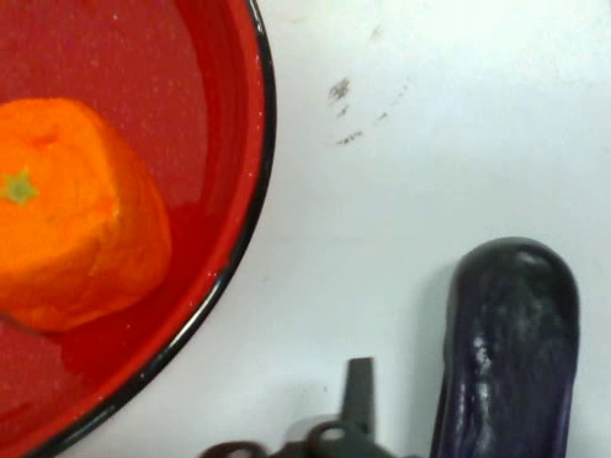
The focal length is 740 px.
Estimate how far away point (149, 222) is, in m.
0.223
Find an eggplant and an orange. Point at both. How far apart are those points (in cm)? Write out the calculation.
Eggplant: at (511, 357), depth ≈ 21.6 cm
Orange: at (74, 216), depth ≈ 19.8 cm
Difference across the image ≈ 12.5 cm
Depth difference = 21.6 - 19.8 = 1.8 cm
Total distance = sqrt(difference across the image^2 + depth difference^2) = sqrt(12.5^2 + 1.8^2) = 12.6 cm
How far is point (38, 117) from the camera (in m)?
0.201
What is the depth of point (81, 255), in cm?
20.2
